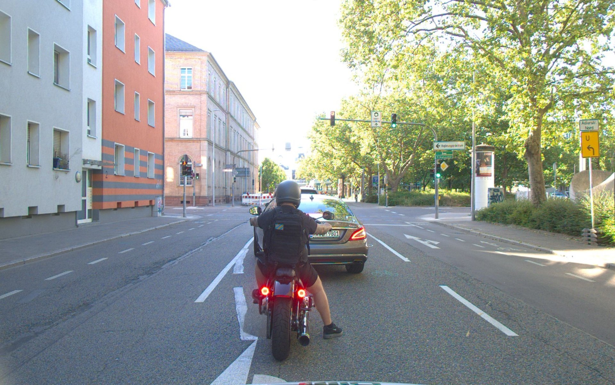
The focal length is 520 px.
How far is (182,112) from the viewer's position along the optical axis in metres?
48.2

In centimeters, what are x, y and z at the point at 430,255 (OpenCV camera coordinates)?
(289, 155, 1272)

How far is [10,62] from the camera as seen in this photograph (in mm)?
14885

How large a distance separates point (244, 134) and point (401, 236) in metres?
60.4

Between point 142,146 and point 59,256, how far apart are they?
15.0 m

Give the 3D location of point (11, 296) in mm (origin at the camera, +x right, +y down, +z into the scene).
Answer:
(-4527, 1535, 7764)

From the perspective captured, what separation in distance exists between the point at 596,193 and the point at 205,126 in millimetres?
36726

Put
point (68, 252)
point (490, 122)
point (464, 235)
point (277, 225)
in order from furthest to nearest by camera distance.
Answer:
1. point (490, 122)
2. point (464, 235)
3. point (68, 252)
4. point (277, 225)

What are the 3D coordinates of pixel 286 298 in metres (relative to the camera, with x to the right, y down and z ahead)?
(-0.22, 0.89, 4.44)

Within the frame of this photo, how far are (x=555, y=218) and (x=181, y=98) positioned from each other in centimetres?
3771

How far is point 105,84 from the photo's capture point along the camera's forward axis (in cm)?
2195

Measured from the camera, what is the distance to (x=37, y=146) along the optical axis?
16588mm

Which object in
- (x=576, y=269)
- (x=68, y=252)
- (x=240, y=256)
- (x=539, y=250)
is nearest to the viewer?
(x=576, y=269)

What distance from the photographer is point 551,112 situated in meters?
24.7

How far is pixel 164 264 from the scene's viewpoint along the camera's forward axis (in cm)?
1129

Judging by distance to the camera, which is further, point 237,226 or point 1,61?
point 237,226

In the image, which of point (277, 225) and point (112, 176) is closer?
point (277, 225)

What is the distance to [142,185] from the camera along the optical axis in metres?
27.0

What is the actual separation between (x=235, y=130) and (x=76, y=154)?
47.9 meters

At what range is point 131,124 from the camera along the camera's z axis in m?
25.3

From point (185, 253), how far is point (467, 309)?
8167 mm

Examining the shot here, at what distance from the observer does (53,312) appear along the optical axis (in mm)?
6860

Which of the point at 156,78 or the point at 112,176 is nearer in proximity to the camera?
the point at 112,176
